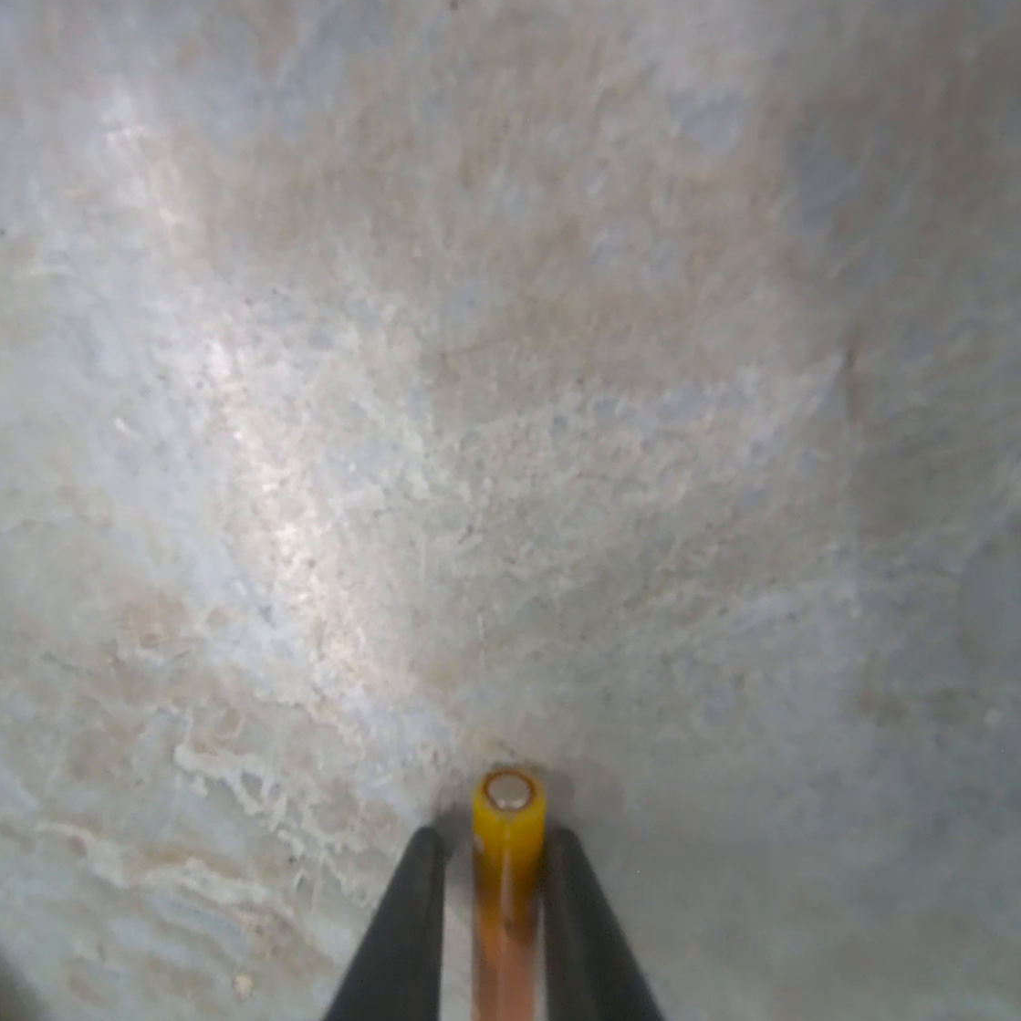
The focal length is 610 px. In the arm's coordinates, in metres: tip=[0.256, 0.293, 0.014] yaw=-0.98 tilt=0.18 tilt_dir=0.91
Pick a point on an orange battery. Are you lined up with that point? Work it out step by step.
Orange battery: pixel (512, 796)
Where the gripper would land: (486, 863)
Gap right in the image: about 0.004 m
Gap up in the image: about 0.013 m
Image right, in the arm's axes = (cos(yaw), sin(yaw)) = (cos(-0.98), sin(-0.98)) = (0.557, -0.830)
Image up, in the arm's axes = (-sin(yaw), cos(yaw)) = (0.830, 0.557)
Move = gap right * image right + gap up * image up = 0.004 * (0.557, -0.830) + 0.013 * (0.830, 0.557) = (0.013, 0.004) m
Target = tip + move = (0.256, 0.293) + (0.013, 0.004) = (0.269, 0.297) m
Length of the move = sqrt(0.013^2 + 0.004^2) = 0.014 m
Lined up (within 0.02 m)? 0.014 < 0.02, so yes
